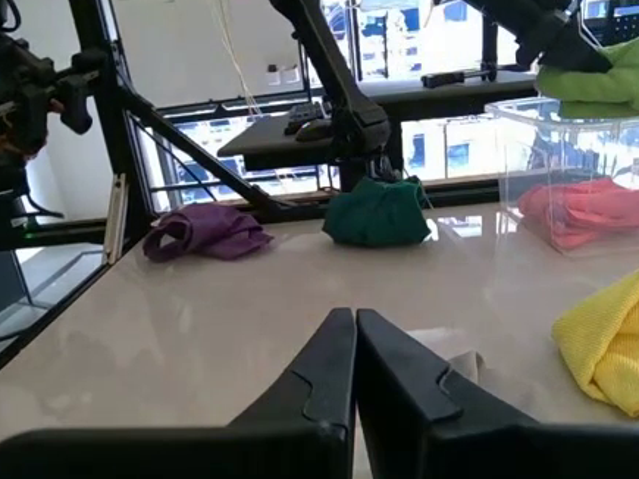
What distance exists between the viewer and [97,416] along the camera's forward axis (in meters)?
0.357

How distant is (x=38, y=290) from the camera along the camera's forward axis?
2.551m

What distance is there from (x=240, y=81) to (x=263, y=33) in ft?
1.101

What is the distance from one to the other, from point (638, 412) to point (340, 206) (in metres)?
0.403

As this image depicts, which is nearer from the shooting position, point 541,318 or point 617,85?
point 541,318

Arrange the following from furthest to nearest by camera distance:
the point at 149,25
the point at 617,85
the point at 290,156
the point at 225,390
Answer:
the point at 149,25
the point at 290,156
the point at 617,85
the point at 225,390

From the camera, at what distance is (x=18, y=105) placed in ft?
1.592

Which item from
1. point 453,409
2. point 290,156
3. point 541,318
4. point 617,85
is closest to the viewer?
point 453,409

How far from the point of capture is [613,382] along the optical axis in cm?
30.9

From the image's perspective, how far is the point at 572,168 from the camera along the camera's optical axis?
52.1cm

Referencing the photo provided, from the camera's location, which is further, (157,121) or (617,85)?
(157,121)

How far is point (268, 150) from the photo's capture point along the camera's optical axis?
3.644ft

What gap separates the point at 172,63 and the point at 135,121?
9.087 feet

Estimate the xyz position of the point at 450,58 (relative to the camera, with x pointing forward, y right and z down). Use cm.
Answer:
(285.7, 76.9, -106.8)

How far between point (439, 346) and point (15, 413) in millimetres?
345

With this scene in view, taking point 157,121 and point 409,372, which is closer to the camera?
point 409,372

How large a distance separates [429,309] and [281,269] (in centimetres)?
20.1

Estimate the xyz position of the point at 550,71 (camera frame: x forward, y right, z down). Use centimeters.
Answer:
(54.8, 26.1, -19.0)

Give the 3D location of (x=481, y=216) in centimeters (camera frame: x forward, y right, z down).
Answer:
(69.3, 23.2, -3.2)

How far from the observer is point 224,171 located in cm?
73.4

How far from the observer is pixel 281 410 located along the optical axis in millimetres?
62

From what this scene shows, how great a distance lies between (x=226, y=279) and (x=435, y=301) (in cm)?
24.8

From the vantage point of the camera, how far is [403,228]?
603 millimetres
